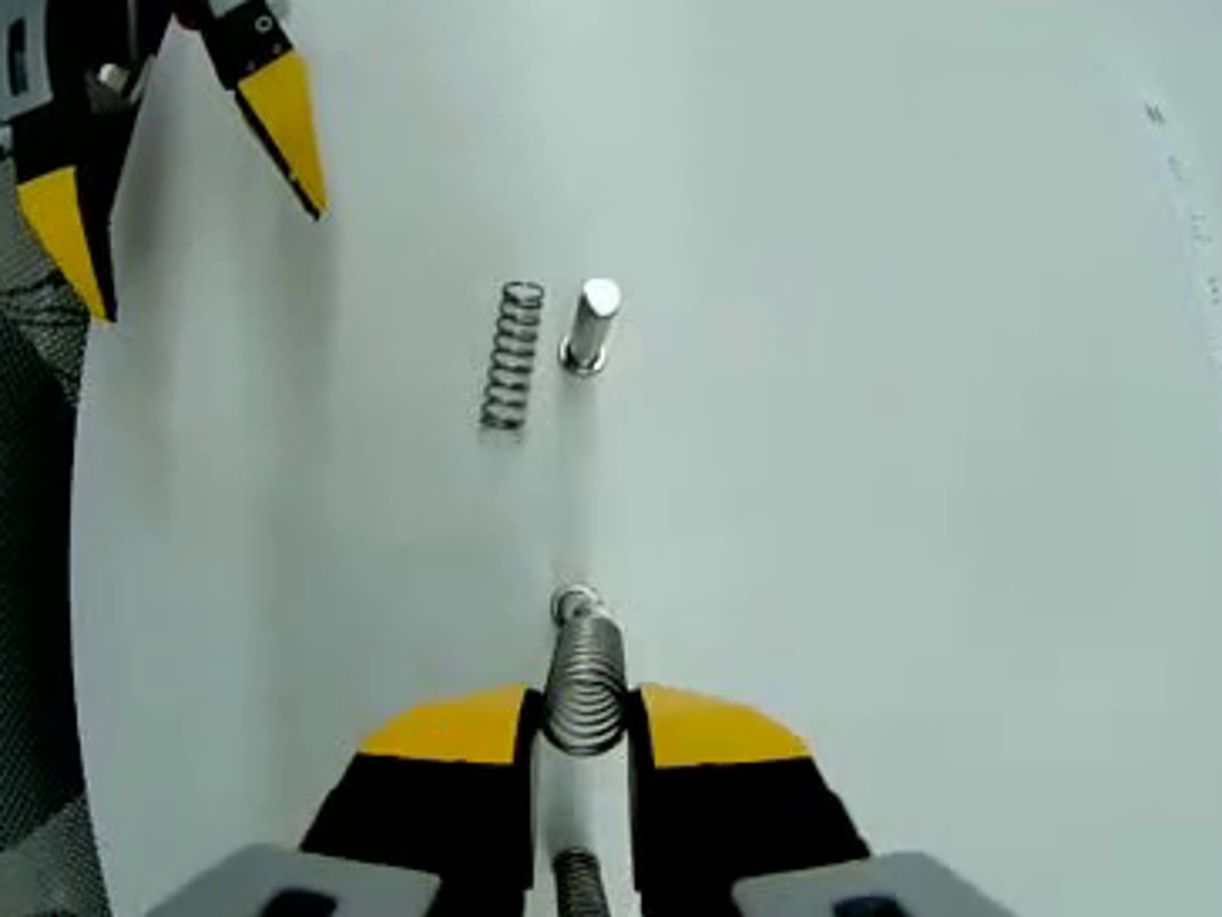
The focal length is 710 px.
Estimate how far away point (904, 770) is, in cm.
22.1
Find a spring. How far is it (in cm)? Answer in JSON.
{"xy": [511, 364], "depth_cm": 25.2}
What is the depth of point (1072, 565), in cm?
25.1
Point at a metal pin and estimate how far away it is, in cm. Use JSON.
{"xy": [585, 351], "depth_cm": 23.4}
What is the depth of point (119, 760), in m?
0.195
